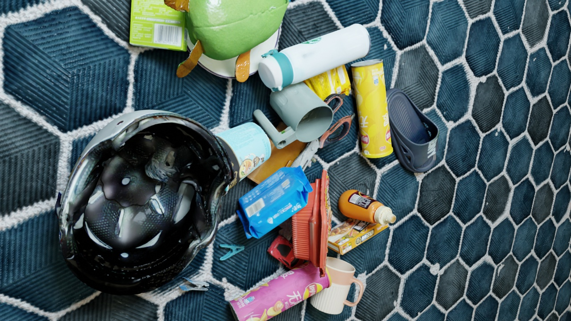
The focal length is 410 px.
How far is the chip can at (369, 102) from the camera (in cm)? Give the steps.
Edges: (366, 60), (377, 158)
True span parallel to the image plane: about 22.2 cm
Span in pixels = sqrt((377 - 366)^2 + (158 - 60)^2) = 99 px
Distance = focal length * true span / span in pixels = 410 * 22.2 / 99 = 91.9 cm
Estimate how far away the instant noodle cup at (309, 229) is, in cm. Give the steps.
Edges: (326, 171), (320, 276)
True span parallel to the image plane: about 21.4 cm
Span in pixels = sqrt((326 - 320)^2 + (276 - 171)^2) = 105 px
Distance = focal length * true span / span in pixels = 410 * 21.4 / 105 = 83.6 cm
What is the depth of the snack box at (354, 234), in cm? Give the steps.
Edges: (339, 253), (387, 224)
True span parallel to the image plane: about 13.2 cm
Span in pixels = sqrt((387 - 339)^2 + (253 - 224)^2) = 56 px
Distance = focal length * true span / span in pixels = 410 * 13.2 / 56 = 96.6 cm
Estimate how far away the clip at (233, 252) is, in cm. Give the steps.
Edges: (219, 246), (244, 246)
True span parallel to the image plane: about 5.0 cm
Span in pixels = 244 - 219 = 25 px
Distance = focal length * true span / span in pixels = 410 * 5.0 / 25 = 82.0 cm
